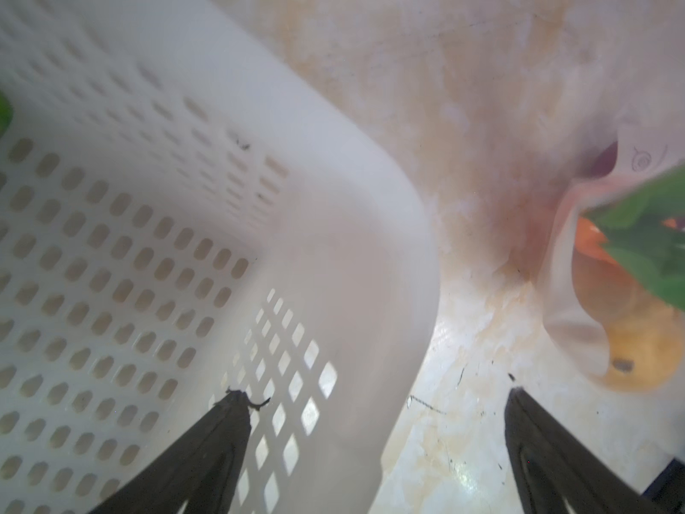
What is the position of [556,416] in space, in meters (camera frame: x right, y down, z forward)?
(0.185, 0.128, 0.233)

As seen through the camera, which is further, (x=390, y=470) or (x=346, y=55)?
(x=390, y=470)

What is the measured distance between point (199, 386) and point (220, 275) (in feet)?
0.182

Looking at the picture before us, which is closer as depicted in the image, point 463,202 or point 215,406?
point 215,406

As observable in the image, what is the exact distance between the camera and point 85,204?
144mm

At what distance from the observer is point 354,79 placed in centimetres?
16.5

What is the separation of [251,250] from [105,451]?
112mm

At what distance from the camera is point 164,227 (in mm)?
153

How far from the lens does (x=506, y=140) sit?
0.636 ft

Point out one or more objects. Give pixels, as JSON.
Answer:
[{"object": "white perforated plastic basket", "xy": [359, 266]}]

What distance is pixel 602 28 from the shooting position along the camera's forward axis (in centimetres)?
20.7

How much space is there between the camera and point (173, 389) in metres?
0.161

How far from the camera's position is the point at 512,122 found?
0.635ft

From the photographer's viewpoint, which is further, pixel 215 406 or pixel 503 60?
pixel 503 60

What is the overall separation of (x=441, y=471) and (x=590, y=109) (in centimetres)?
29.2

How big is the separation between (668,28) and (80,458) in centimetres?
52.1

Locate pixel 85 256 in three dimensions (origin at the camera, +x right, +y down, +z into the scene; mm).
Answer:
(-117, -1, 146)

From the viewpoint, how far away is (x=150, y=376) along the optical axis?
0.158 m
